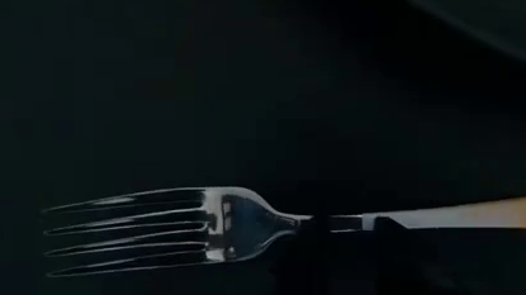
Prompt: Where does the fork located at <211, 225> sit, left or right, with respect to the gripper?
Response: To bring the tool in line with the fork located at <211, 225>, nudge it left.

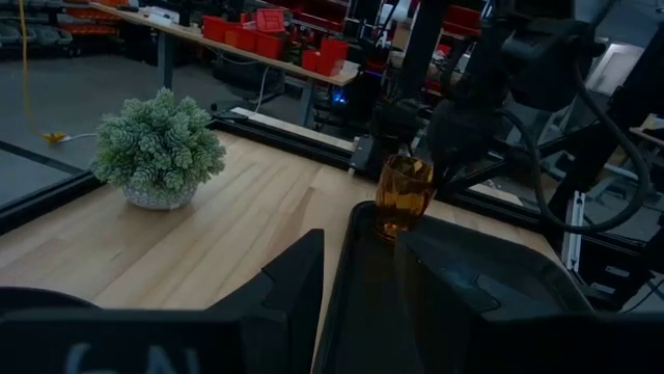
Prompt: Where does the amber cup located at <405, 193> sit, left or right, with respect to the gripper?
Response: To bring the tool in line with the amber cup located at <405, 193>, nudge it right.

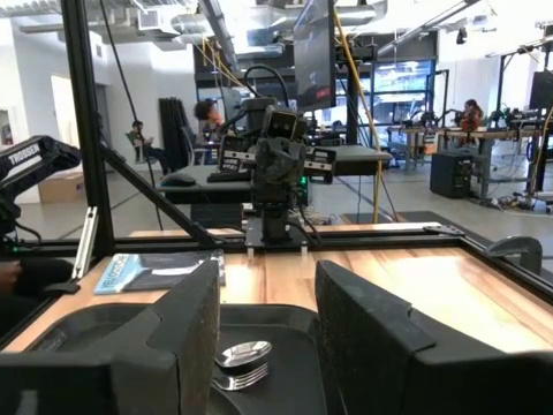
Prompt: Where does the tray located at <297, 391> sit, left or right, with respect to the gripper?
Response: To bring the tool in line with the tray located at <297, 391>, nudge it right.

